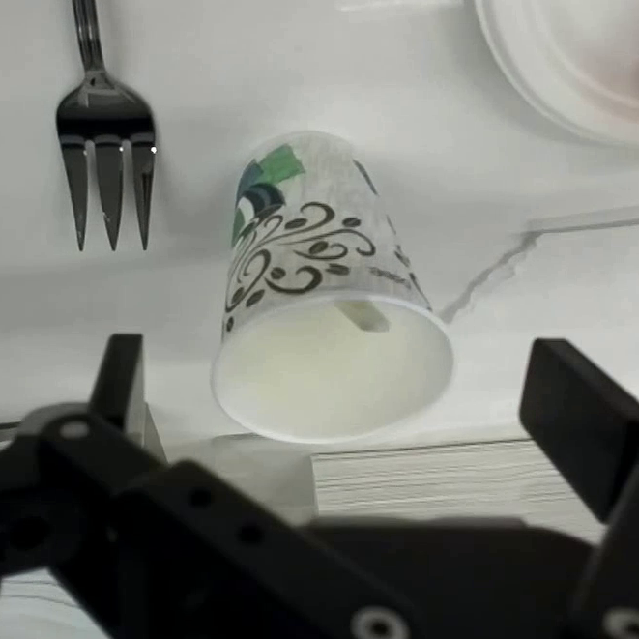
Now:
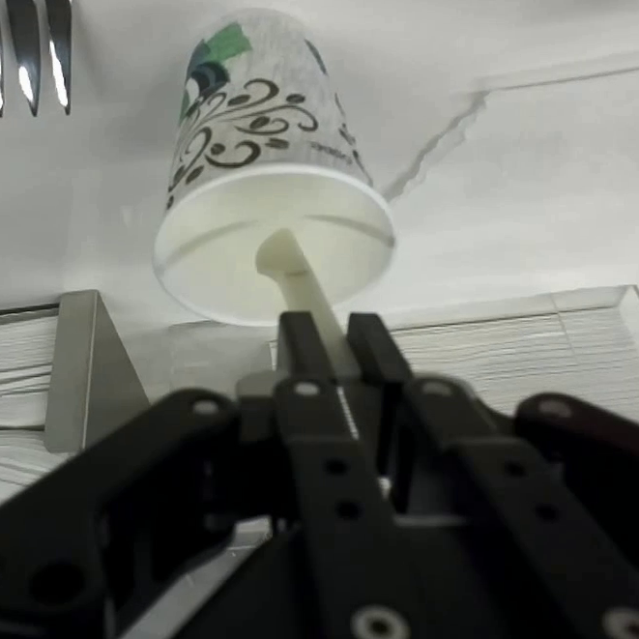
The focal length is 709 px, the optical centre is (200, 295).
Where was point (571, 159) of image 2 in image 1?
[615, 295]
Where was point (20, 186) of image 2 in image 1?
[84, 306]
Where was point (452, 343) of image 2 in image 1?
[493, 462]
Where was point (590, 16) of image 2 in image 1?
[635, 171]
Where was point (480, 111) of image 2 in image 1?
[530, 249]
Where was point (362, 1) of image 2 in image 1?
[423, 154]
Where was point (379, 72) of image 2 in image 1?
[435, 214]
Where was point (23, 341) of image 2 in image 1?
hidden
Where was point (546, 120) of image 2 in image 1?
[592, 259]
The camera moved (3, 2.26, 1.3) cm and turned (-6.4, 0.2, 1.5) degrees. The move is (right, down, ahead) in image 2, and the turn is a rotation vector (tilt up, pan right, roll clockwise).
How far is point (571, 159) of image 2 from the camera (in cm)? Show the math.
Match in image 1: (615, 295)
Lens distortion: small
Corrected for the turn = (615, 295) rotated by (6.4, -0.2, -1.5) degrees = (613, 205)
Disparity in y = 205 - 159 = 46 px
Pixels from centre = 205 - 295 = -90 px
Depth = (focal length × move down - pixels from centre × move ahead) / disparity = (709 × 2.26 - (-90) × 1.3) / 46 = (1602.34 - (-117)) / 46 = 1719.34 / 46 = 37.4 cm
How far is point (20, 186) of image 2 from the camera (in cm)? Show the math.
Match in image 1: (84, 306)
Lens distortion: small
Corrected for the turn = (84, 306) rotated by (6.4, -0.2, -1.5) degrees = (80, 230)
Disparity in x = 80 - 20 = 60 px
Pixels from centre = 80 - 200 = -120 px
Depth = (focal length × move right - pixels from centre × move ahead) / disparity = (709 × 3 - (-120) × 1.3) / 60 = (2127 - (-156)) / 60 = 2283 / 60 = 38.0 cm
